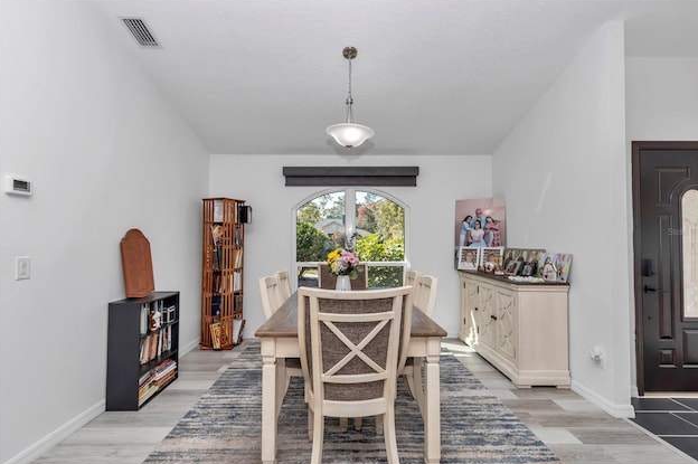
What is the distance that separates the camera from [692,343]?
2.99 m

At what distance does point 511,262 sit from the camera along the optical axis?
415cm

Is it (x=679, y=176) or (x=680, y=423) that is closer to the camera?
(x=680, y=423)

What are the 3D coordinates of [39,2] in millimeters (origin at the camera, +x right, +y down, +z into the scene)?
(-1795, -1332, 2115)

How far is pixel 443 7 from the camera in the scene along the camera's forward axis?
2480mm

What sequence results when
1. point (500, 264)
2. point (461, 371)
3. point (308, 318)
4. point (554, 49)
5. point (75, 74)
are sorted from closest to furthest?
point (308, 318) < point (75, 74) < point (554, 49) < point (461, 371) < point (500, 264)

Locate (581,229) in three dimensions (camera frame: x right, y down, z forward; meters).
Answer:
(1.92, -0.02, 2.99)

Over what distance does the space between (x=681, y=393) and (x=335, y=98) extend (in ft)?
13.2

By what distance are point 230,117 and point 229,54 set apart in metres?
1.19

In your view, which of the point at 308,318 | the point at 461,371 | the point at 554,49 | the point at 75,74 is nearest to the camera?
the point at 308,318

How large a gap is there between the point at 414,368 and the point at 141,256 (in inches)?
95.9

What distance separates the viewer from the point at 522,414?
8.62ft

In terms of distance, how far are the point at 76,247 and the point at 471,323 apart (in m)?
4.03

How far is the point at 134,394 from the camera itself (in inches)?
106

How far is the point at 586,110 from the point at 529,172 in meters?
1.10

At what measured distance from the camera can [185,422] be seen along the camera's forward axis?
2.49m

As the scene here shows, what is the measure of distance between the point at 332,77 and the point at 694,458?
12.0 ft

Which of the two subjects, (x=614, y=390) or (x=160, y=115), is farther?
(x=160, y=115)

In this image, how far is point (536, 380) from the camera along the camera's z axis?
10.3 ft

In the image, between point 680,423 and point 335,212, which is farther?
point 335,212

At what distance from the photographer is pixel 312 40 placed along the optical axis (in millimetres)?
2831

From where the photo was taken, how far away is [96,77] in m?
2.64

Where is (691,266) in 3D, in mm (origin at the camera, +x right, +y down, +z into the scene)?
(2828, 286, 2989)
